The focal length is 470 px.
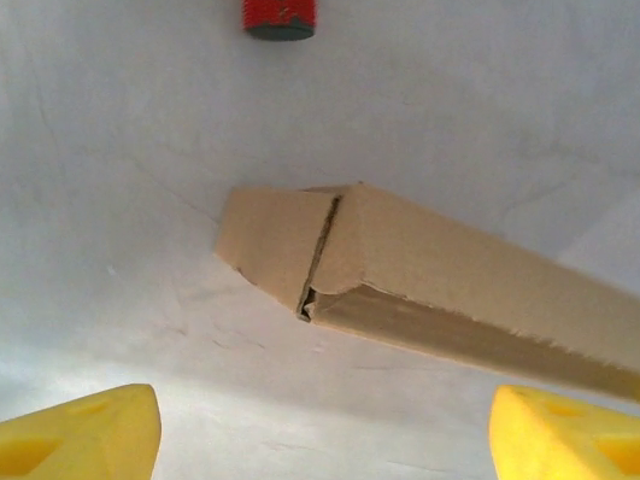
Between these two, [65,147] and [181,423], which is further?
[181,423]

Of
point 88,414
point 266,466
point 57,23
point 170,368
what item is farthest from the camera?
point 266,466

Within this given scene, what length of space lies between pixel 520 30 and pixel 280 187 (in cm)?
20.8

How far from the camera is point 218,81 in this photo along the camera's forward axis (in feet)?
0.858

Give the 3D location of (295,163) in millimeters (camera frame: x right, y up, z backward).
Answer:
(-15, 46, -286)

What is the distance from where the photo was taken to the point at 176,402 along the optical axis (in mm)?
282

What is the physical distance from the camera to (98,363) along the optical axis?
0.262m

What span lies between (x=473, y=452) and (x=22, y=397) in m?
0.321

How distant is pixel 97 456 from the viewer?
0.232 ft

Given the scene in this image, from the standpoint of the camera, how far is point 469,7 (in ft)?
1.027

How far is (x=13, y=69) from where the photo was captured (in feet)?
0.739

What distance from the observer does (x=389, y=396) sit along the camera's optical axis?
33.9cm

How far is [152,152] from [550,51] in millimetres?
291

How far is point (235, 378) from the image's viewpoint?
29.4 cm

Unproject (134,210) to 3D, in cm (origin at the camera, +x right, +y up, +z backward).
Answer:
(-10.1, 1.6, -25.6)

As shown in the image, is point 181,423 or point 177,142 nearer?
point 177,142

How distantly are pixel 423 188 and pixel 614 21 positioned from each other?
0.700ft

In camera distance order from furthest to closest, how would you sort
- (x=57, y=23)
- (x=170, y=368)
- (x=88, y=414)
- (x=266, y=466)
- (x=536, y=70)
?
(x=536, y=70), (x=266, y=466), (x=170, y=368), (x=57, y=23), (x=88, y=414)

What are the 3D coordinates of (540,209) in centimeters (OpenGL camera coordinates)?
(17.1, 2.4, -36.4)

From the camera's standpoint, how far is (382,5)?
0.951 feet

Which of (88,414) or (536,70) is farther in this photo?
(536,70)

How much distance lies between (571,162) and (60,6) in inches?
14.13

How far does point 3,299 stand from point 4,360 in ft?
0.105
